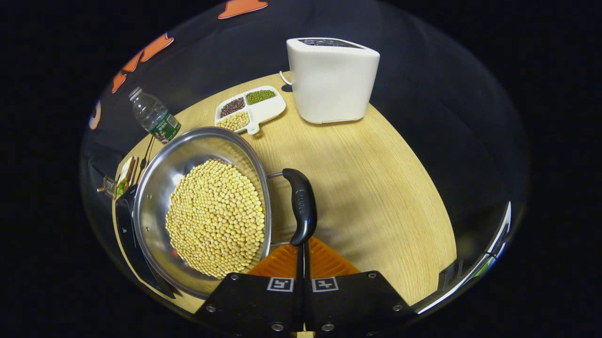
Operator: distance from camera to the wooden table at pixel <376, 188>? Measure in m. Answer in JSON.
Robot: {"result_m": 0.210}
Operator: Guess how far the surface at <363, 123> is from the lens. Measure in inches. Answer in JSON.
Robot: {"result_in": 10.5}
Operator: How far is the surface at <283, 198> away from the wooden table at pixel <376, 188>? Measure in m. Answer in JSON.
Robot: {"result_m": 0.138}
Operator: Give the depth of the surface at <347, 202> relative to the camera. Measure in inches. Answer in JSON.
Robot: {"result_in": 8.1}
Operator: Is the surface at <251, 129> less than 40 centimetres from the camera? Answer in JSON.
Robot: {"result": true}
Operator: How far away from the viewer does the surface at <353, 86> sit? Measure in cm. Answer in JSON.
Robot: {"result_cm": 18.4}
